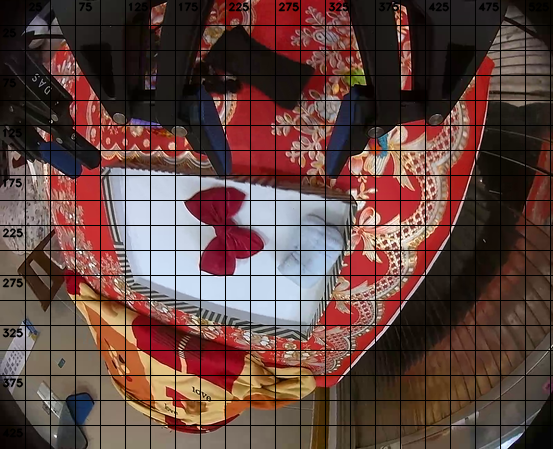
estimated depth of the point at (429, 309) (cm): 34
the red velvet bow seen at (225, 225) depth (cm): 24
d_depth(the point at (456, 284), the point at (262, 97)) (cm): 8
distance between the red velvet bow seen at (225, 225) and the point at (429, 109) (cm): 22
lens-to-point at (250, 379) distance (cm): 37
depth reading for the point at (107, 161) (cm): 25
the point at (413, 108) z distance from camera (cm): 6
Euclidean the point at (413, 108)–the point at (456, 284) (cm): 38
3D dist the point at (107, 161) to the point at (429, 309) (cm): 66
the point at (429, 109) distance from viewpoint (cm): 6
